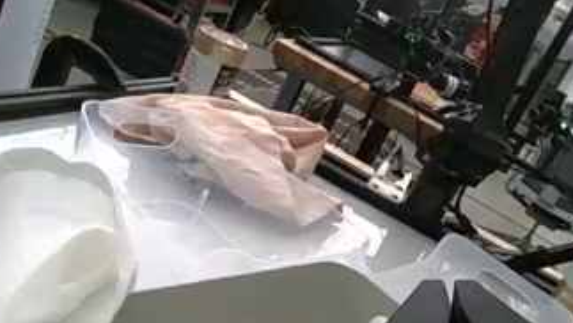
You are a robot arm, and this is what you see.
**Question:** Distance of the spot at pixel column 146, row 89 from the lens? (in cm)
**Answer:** 76.6 centimeters

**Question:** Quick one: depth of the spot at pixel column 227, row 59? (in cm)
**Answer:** 68.8 centimeters

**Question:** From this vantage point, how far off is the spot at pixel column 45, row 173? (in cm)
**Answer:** 21.4 centimeters

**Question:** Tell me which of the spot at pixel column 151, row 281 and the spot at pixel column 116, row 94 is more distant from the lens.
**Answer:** the spot at pixel column 116, row 94

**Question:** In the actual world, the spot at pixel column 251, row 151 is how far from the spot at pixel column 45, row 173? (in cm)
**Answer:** 36.2 centimeters

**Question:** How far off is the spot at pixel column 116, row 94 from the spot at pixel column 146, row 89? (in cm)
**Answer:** 8.7 centimeters

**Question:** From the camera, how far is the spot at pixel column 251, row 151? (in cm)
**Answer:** 57.2 centimeters

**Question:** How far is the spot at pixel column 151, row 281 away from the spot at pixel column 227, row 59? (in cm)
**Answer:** 34.3 centimeters

